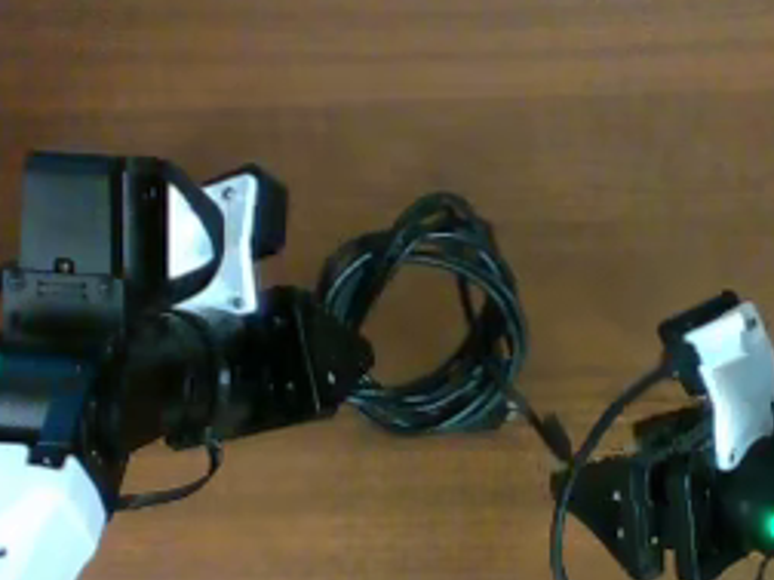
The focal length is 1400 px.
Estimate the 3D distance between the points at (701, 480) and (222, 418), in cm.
22.8
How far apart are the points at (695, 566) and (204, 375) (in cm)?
24.8
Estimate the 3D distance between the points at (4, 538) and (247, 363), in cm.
19.6
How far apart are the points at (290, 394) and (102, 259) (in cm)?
12.8
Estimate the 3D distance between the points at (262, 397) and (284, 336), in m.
0.032
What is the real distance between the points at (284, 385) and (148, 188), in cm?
12.0
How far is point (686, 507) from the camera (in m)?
0.666
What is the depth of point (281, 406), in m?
0.672
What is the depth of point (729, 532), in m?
0.687
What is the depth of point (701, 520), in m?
0.674
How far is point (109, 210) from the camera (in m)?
0.569
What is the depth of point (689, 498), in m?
0.663
